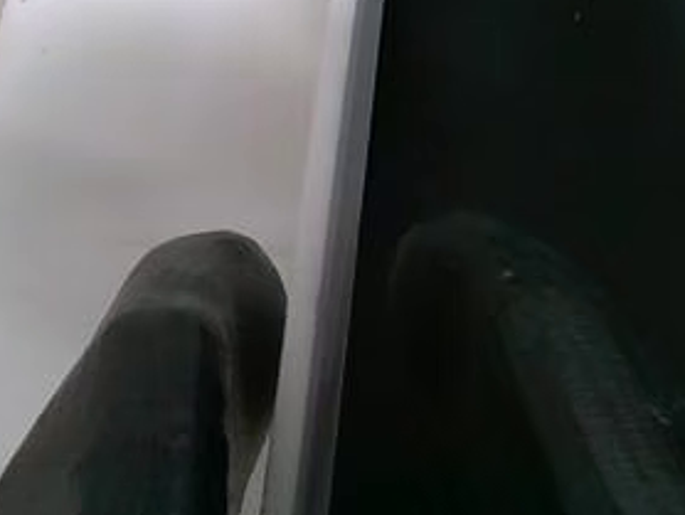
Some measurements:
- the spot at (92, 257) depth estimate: 138 millimetres
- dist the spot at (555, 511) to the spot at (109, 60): 109 millimetres
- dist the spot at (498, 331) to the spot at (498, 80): 71 millimetres
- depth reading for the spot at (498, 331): 76 millimetres
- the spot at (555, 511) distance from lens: 64 millimetres
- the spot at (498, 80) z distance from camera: 139 millimetres
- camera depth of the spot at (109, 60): 151 millimetres
